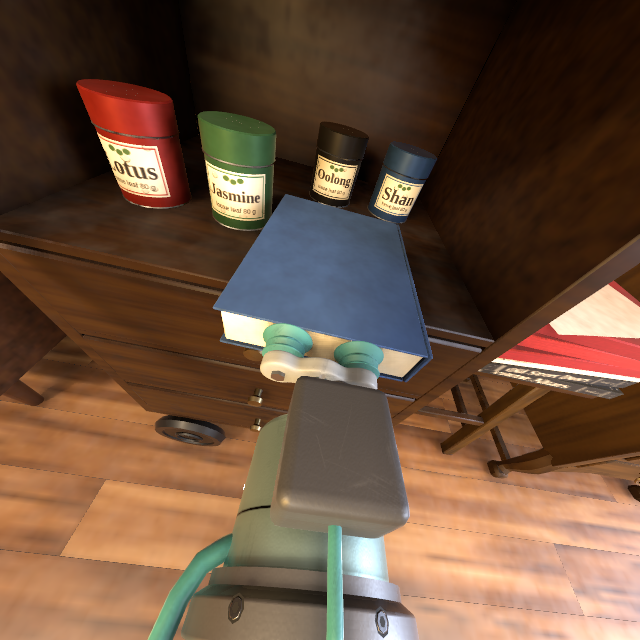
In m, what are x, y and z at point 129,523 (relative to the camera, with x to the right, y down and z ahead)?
(-0.424, 0.452, 0.502)

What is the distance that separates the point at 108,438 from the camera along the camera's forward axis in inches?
23.24

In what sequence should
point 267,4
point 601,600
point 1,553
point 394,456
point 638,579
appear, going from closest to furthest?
point 394,456 < point 267,4 < point 1,553 < point 601,600 < point 638,579

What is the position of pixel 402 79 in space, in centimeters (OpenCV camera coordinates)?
(13.3, -38.8, 36.4)

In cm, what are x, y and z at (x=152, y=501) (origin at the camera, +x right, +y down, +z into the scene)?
(-39.5, 42.8, 53.2)

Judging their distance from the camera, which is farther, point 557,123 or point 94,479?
point 94,479

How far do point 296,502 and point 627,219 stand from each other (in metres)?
0.249

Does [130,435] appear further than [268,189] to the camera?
Yes

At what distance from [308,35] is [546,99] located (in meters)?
0.342

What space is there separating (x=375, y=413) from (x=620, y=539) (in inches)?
49.69

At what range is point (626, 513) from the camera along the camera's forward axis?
0.740 metres

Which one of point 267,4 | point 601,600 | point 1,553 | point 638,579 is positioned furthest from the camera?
point 638,579

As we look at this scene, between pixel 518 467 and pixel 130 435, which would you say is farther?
pixel 518 467

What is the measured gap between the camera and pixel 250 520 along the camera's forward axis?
0.068 meters

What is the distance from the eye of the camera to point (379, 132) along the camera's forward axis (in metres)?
0.415

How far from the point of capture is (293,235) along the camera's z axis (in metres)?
0.204

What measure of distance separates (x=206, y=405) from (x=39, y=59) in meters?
0.459

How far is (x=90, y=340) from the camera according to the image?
0.295m

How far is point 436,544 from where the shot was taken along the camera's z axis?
588 millimetres

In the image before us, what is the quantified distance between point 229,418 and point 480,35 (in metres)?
0.764

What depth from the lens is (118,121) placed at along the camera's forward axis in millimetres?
193

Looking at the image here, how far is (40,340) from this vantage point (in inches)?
20.58

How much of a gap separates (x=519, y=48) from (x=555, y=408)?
750mm
